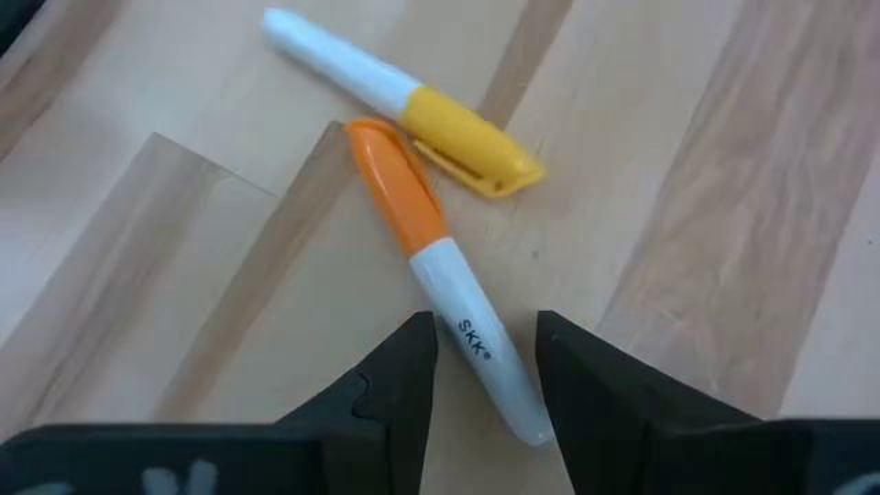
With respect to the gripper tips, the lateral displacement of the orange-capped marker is 11 millimeters left.
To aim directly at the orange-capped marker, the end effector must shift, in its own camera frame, up.
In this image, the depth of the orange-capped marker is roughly 93 millimeters.
